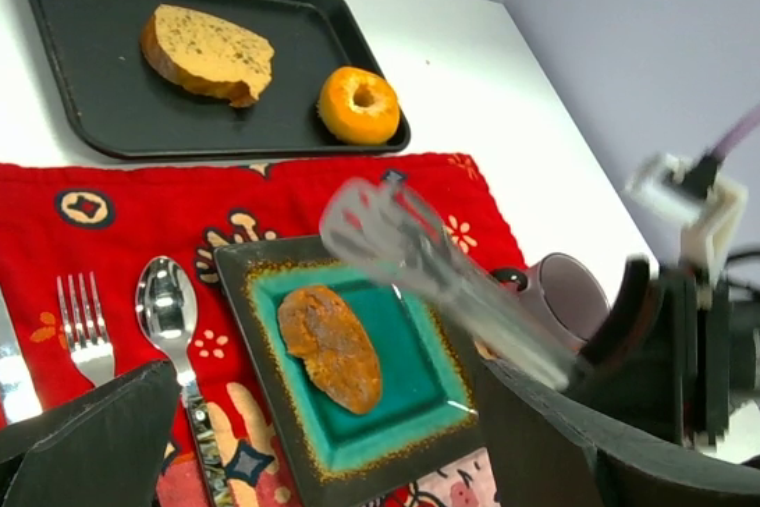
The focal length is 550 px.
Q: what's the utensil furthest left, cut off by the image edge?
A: a knife, only partly visible
Q: Find the left/right offset of the teal square plate at pixel (418, 387) relative to the tips of the gripper.
A: right by 67 millimeters
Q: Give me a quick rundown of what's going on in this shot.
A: A table is set on a red patterned cloth, with cutlery on the left and a brown food item on a plate in the middle. A dark tray behind it holds a slice of bread and a bagel-like roll, and there's a mug on the right. A second robot arm reaches in from the right holding a pair of tongs, which look motion-blurred.
Q: Robot, how far forward along the gripper's pointing direction is the knife at pixel (9, 360) from your fingertips?
A: 93 millimeters
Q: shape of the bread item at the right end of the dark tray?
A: round, with a hole in the middle
Q: Would the hand remain short of the teal square plate at pixel (418, 387) following a 290 millimeters forward move along its axis? Answer yes or no.
A: no
